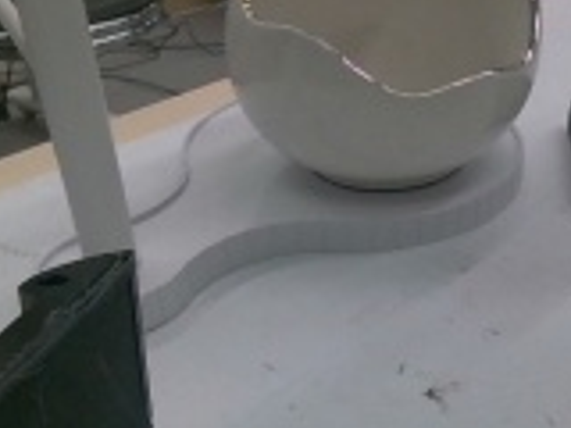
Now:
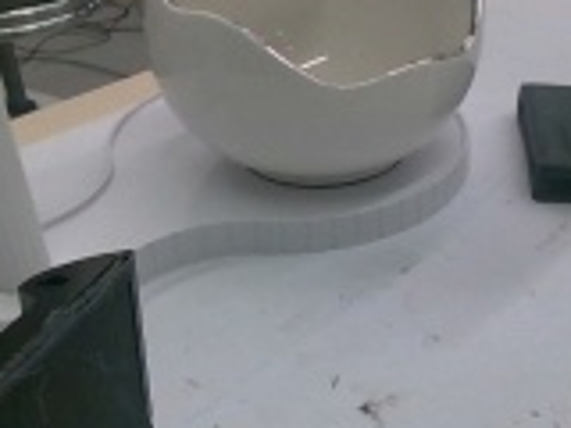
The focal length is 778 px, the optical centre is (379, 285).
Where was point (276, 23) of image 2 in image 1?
[343, 38]
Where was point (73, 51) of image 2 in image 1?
[121, 68]
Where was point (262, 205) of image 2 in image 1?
[329, 206]
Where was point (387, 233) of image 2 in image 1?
[446, 235]
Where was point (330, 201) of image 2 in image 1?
[393, 204]
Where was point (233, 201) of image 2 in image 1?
[303, 203]
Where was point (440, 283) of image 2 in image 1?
[498, 282]
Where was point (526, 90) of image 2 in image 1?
out of view
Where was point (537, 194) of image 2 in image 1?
out of view
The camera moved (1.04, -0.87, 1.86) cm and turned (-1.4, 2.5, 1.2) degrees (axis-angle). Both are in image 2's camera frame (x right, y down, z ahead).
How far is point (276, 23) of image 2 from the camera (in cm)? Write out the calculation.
In image 1: (343, 38)
Lens distortion: small
Corrected for the turn = (343, 38) rotated by (1.4, -2.5, -1.2) degrees = (303, 17)
Shift in x = 303 − 276 = 27 px
Pixels from centre = 303 − 379 = -76 px
Depth = (focal length × move right − pixels from centre × move ahead) / shift = (778 × 1.04 − (-76) × 1.86) / 27 = (809.12 − (-141.36)) / 27 = 950.48 / 27 = 35.2 cm
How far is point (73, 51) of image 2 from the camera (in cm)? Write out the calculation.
In image 1: (121, 68)
Lens distortion: small
Corrected for the turn = (121, 68) rotated by (1.4, -2.5, -1.2) degrees = (76, 50)
Shift in x = 76 − 73 = 3 px, too small to triangulate
Depth by eye ≈ 224.9 cm
